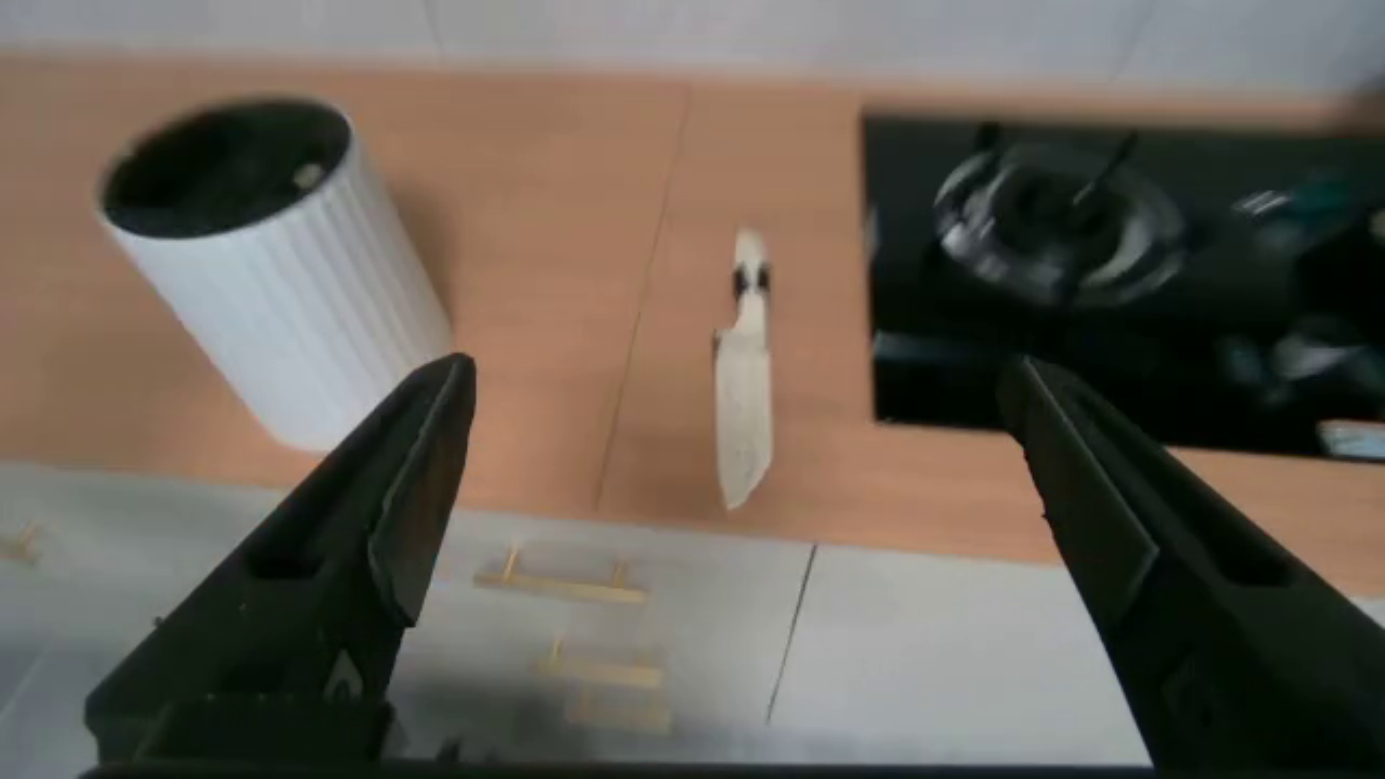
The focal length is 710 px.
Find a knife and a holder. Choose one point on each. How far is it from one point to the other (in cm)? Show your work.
Knife: pixel (745, 401), depth ≈ 51.0 cm
Holder: pixel (271, 271), depth ≈ 38.3 cm
Offset in the image plane ≈ 27.8 cm
Depth offset = 51.0 − 38.3 = 12.7 cm
Distance = √(offset in the image plane² + depth offset²) = √(27.8² + 12.7²) = 30.6 cm
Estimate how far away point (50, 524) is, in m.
0.660
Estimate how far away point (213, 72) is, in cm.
82.5
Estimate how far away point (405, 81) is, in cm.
79.3
